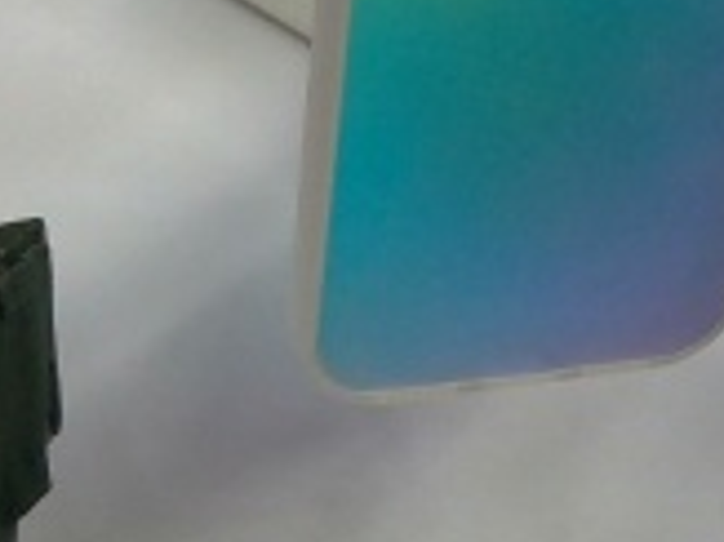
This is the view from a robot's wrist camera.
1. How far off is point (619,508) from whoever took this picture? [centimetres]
I'd estimate 26.0 centimetres.
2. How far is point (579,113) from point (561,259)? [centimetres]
Roughly 2.4 centimetres in a straight line.
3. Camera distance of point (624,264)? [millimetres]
About 148 millimetres from the camera.
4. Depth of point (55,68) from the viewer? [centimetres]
It's roughly 33.7 centimetres from the lens.
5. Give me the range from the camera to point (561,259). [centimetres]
About 14.5 centimetres.
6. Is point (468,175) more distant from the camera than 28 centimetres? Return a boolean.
False
